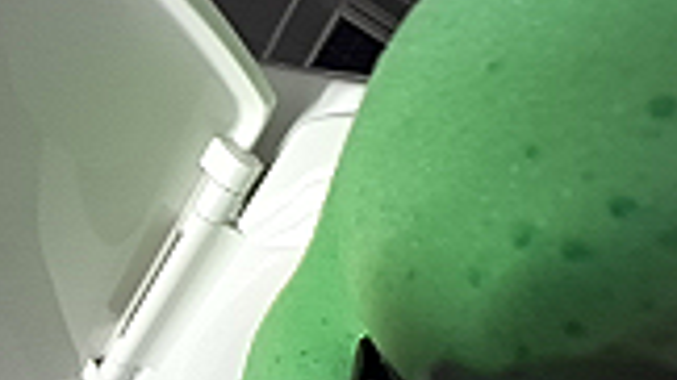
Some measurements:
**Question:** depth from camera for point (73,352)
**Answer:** 24 centimeters

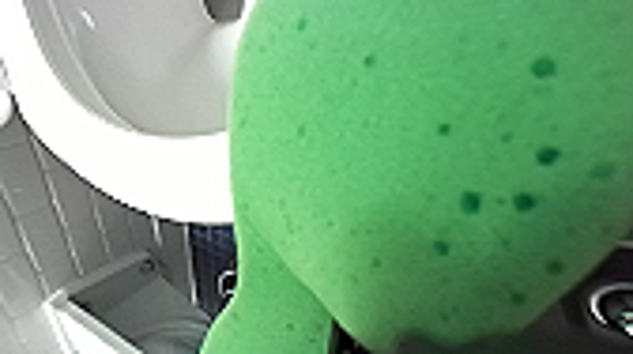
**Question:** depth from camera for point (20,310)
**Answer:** 76 centimeters

